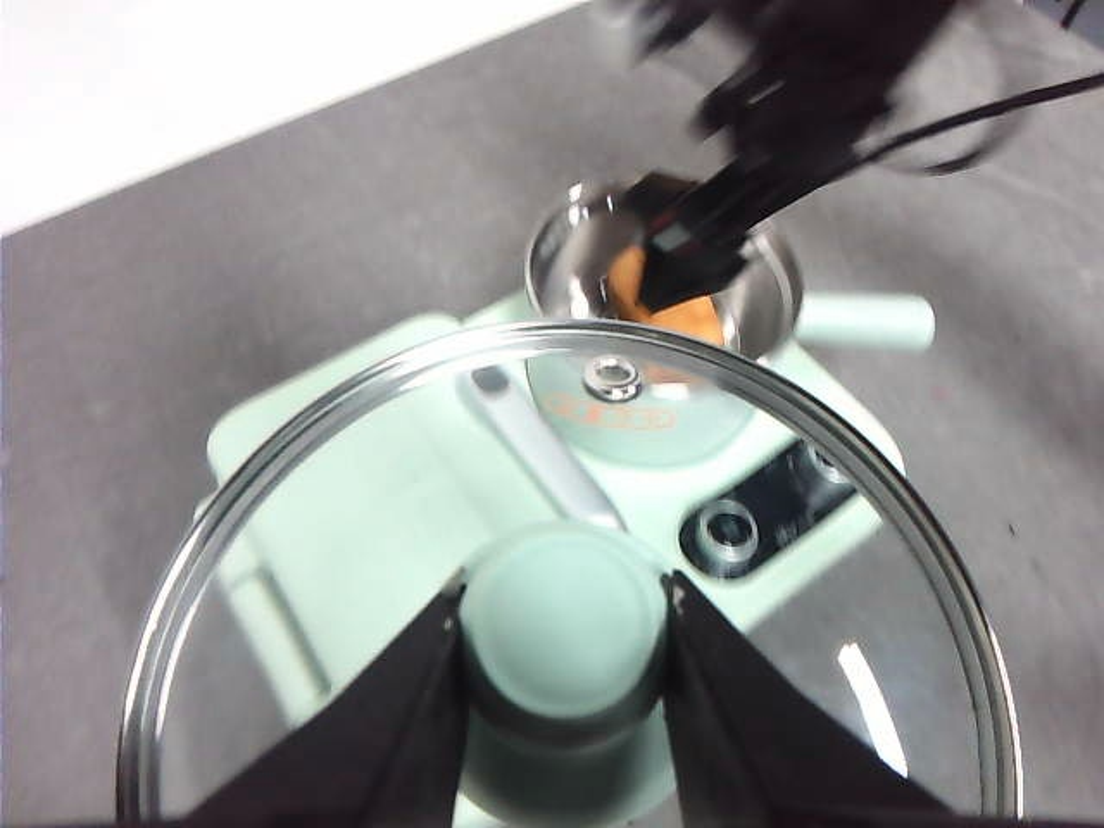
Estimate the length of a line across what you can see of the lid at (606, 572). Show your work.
Actual span ~ 15.4 cm
Edge pixels: (168, 572), (963, 572)
Apparent span = 963 - 168 = 795 px
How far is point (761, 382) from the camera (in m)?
0.176
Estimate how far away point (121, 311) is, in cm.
58.6
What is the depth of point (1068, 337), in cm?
61.4
